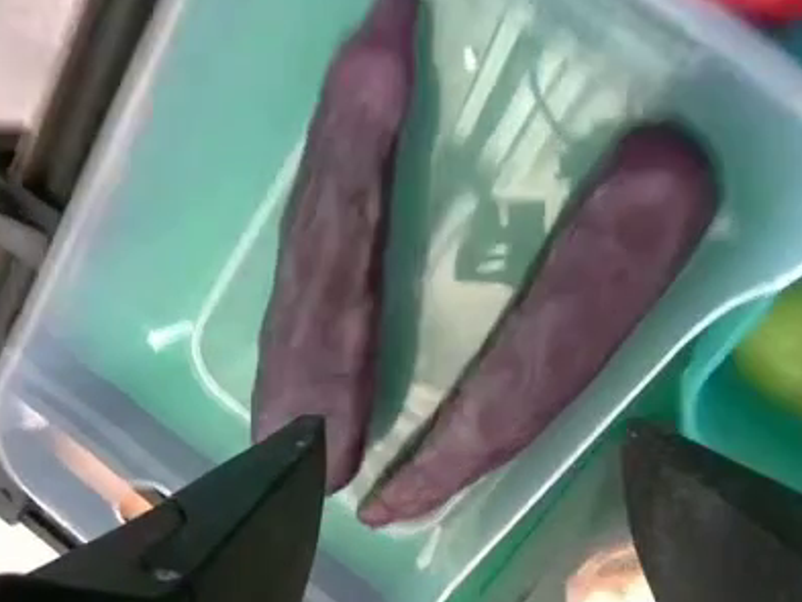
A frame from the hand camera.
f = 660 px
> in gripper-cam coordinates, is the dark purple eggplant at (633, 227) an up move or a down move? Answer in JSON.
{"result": "up"}
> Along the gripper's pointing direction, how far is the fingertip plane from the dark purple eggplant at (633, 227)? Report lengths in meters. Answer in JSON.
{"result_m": 0.060}
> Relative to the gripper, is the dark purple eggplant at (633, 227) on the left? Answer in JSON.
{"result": false}
